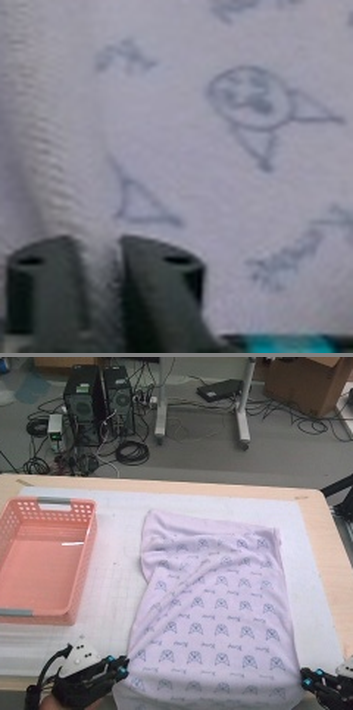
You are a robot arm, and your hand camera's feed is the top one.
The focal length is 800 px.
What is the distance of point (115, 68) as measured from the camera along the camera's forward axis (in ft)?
0.542

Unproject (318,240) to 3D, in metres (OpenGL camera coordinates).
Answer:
(0.023, -0.011, -0.143)

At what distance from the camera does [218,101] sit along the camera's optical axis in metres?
0.170

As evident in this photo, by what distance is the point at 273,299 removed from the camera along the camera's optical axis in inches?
5.02

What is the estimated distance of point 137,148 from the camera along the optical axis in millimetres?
147

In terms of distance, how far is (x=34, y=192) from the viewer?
0.116 m

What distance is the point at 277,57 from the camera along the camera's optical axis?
0.610 feet

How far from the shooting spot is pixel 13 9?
0.147 m

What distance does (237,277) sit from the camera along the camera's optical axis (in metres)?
0.129

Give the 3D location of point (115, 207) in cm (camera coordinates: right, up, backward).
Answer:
(-1.0, -0.5, -13.0)

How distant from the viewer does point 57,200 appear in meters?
0.114

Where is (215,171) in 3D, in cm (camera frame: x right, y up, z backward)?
(0.6, 0.1, -15.1)
